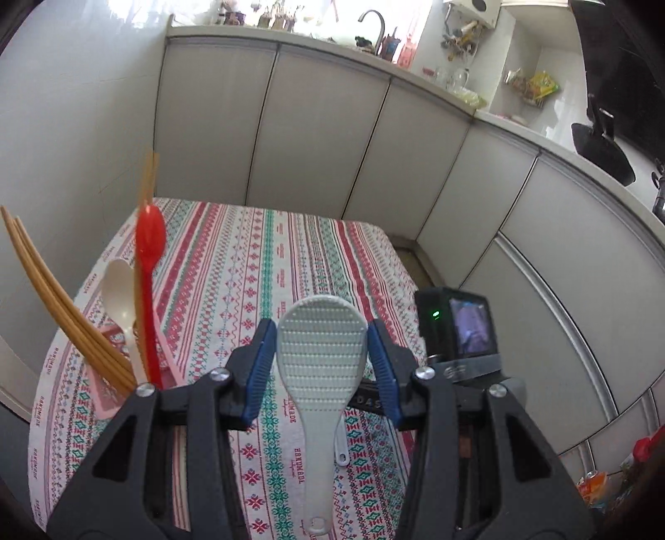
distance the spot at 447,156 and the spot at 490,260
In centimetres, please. 50.3
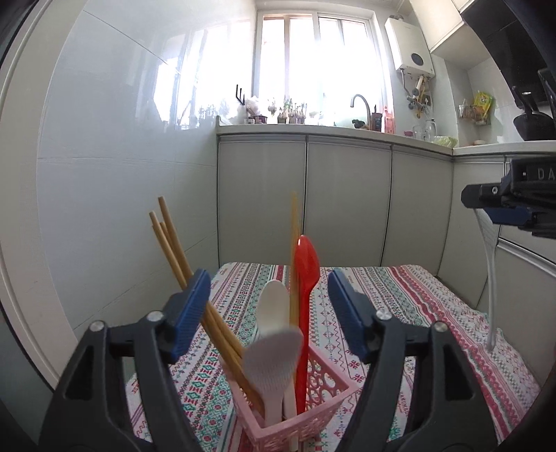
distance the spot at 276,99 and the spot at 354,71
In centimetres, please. 72.7
